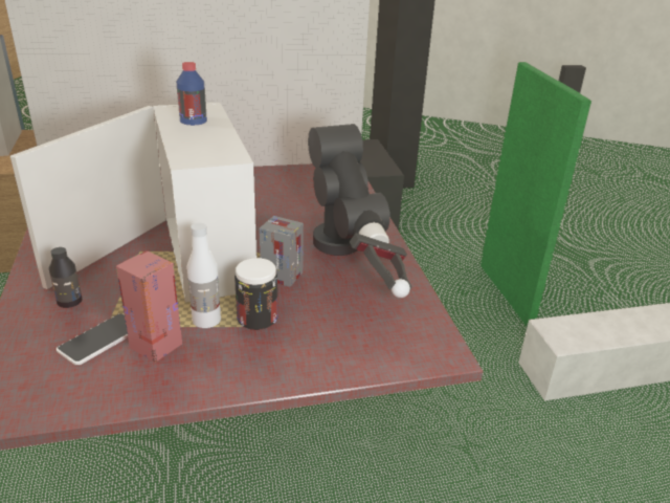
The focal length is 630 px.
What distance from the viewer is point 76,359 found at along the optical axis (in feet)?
4.096

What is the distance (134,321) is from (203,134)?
0.455m

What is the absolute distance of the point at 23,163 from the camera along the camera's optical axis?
51.55 inches

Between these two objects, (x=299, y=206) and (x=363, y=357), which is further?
(x=299, y=206)

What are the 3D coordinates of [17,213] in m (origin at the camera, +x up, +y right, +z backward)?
(0.156, -1.293, -2.643)

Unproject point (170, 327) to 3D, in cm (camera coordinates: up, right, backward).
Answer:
(-15.0, -32.5, -126.3)

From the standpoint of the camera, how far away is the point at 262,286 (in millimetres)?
1296

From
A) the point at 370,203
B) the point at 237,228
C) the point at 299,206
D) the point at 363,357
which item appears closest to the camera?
the point at 363,357

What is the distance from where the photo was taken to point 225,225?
1.367 m

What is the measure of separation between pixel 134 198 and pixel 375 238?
0.629 metres

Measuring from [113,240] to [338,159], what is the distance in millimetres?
594

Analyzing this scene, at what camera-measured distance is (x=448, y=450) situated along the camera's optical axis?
1.996 m

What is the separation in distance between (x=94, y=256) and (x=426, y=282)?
31.81 inches

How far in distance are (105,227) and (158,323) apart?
437 millimetres

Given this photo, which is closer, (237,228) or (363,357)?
(363,357)

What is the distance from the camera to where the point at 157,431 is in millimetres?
2038

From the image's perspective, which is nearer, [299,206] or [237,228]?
[237,228]

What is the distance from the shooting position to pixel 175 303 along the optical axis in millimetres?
1252

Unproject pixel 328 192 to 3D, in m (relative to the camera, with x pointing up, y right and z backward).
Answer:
(0.144, -0.016, -1.531)

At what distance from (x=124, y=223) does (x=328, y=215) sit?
1.679ft

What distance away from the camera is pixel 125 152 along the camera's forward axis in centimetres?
154.4

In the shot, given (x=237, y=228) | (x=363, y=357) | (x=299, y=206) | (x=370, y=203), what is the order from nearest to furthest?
(x=363, y=357) → (x=237, y=228) → (x=370, y=203) → (x=299, y=206)

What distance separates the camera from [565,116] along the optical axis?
7.066 ft
